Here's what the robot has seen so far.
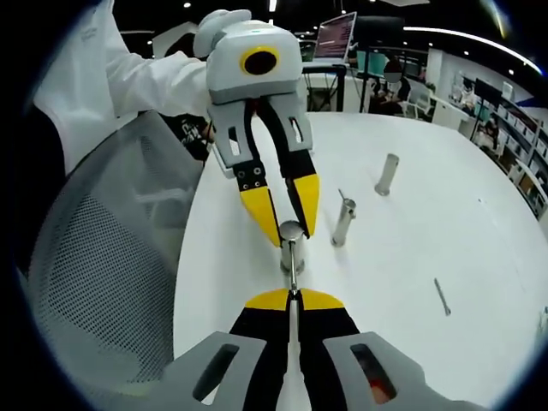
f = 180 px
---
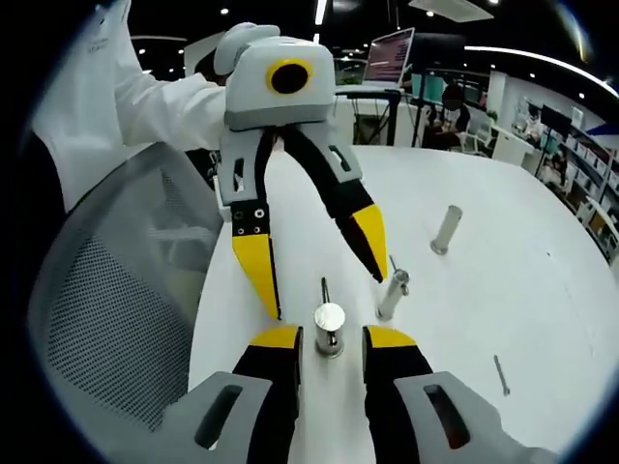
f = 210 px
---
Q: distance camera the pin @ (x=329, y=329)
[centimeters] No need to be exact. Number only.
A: 11
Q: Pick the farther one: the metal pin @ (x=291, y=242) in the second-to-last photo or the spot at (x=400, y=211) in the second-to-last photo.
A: spot at (x=400, y=211) in the second-to-last photo
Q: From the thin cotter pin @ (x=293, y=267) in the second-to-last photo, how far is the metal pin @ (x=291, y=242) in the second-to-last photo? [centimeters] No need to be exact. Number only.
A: 2
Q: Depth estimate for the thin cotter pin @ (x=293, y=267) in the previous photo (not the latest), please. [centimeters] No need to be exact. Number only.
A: 13
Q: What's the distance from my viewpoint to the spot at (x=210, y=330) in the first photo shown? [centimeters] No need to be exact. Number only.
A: 14
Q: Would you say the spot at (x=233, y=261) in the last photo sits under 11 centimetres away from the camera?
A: no
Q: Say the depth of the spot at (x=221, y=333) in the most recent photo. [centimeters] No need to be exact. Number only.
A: 17
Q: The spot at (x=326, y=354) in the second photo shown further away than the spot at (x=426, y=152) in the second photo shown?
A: no
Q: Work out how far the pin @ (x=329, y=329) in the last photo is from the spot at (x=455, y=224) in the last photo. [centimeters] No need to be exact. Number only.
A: 19
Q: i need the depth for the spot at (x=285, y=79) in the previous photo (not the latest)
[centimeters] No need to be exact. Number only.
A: 12
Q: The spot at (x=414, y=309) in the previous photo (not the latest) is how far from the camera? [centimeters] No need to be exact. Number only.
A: 13
